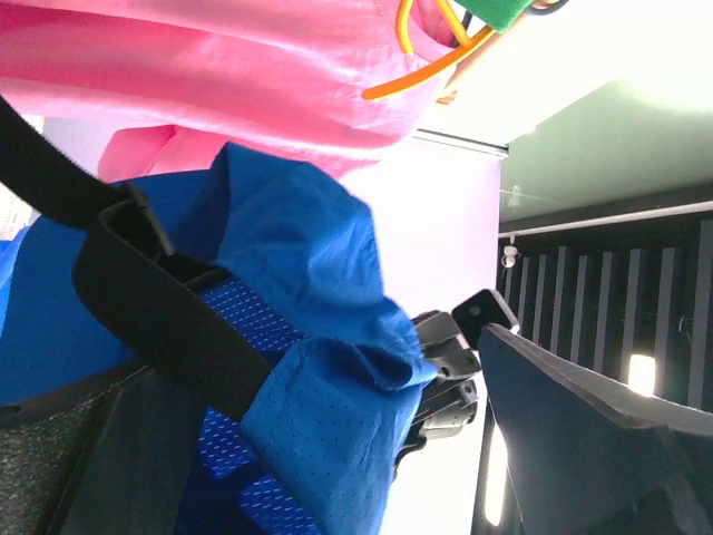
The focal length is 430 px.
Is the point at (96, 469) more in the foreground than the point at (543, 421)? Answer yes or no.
yes
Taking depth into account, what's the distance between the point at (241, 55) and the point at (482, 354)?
~31.4cm
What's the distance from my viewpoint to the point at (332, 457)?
The point at (332, 457) sits about 10.9cm away.
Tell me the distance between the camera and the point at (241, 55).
Roughly 34.2cm from the viewpoint.
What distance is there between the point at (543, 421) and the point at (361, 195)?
It's about 86.2cm.
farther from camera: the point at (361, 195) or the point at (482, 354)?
The point at (361, 195) is the more distant one.
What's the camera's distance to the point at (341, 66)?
35.4cm, roughly.
